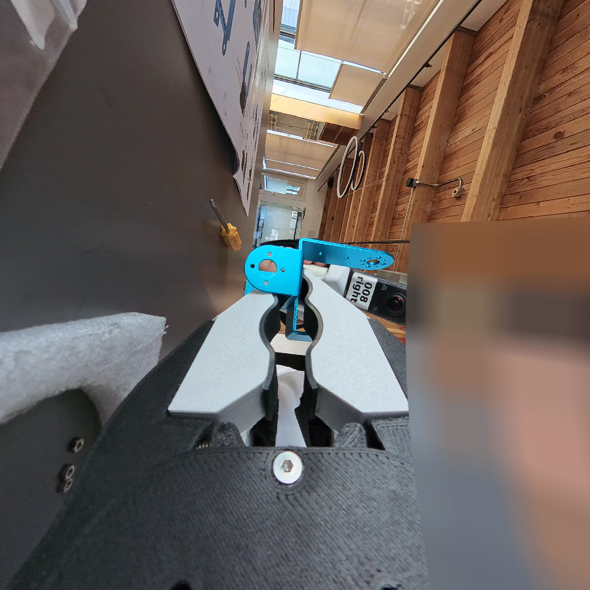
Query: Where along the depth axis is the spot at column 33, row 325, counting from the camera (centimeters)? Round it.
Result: 6 centimeters
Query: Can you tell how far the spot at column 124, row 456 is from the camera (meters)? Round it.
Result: 0.06 meters
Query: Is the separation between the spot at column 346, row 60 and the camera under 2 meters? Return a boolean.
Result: false
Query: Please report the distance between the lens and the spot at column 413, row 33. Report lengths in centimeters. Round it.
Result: 358 centimeters
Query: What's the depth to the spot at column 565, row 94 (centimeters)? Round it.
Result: 213 centimeters
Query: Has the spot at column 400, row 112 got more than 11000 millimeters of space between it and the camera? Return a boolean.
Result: false
